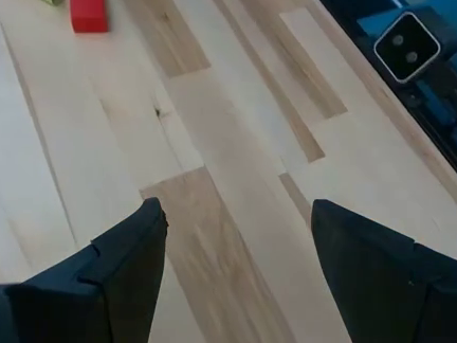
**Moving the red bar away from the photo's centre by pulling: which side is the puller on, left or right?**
left

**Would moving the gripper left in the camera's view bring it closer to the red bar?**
yes

